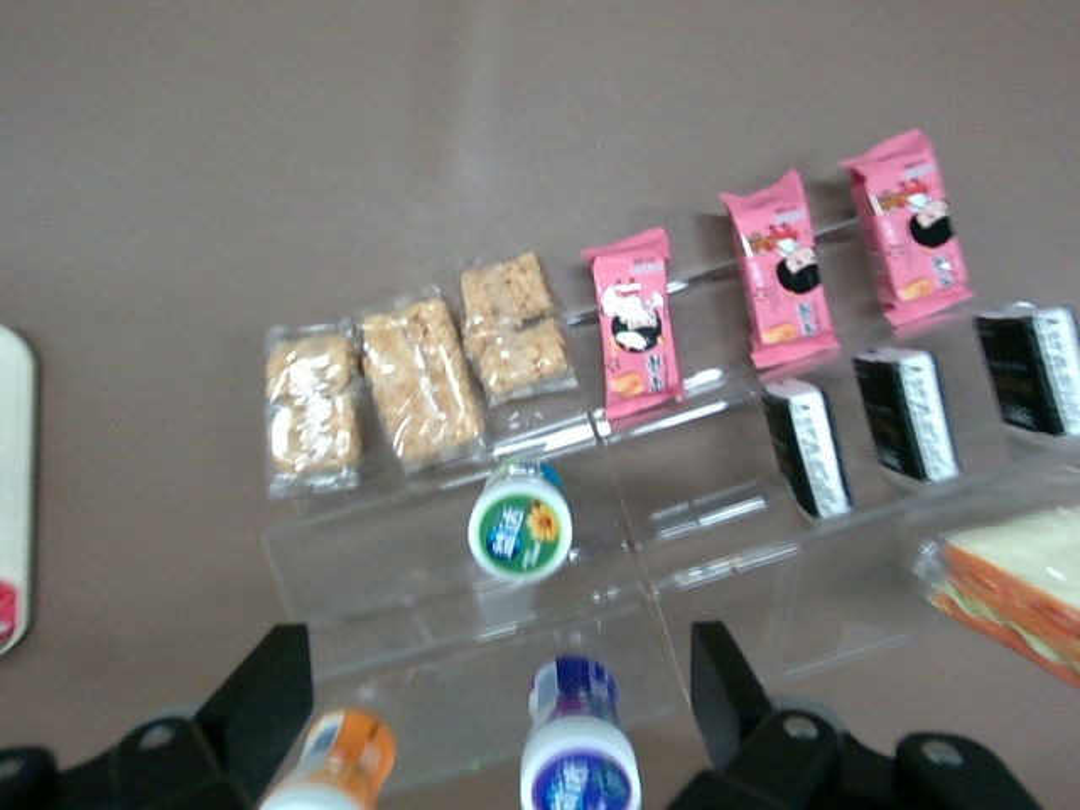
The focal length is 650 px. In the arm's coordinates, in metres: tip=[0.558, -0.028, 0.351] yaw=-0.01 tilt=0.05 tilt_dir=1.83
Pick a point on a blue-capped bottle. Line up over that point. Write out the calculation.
Blue-capped bottle: pixel (579, 763)
Where the gripper would land: (536, 476)
Gap right in the image ≈ 0.019 m
Gap up in the image ≈ -0.118 m
Image right, in the arm's axes = (cos(yaw), sin(yaw)) = (cos(-0.01), sin(-0.01)) = (1.000, -0.010)
Image up, in the arm's axes = (-sin(yaw), cos(yaw)) = (0.010, 1.000)
Move = gap right × image right + gap up × image up = 0.019 × (1.000, -0.010) + (-0.118) × (0.010, 1.000) = (0.018, -0.118) m
New position = tip + move = (0.558, -0.028) + (0.018, -0.118) = (0.576, -0.146) m
Distance to move = √(0.018² + (-0.118)²) = 0.119 m
Lined up before moving (within 0.02 m)? 0.119 ≥ 0.02, so no
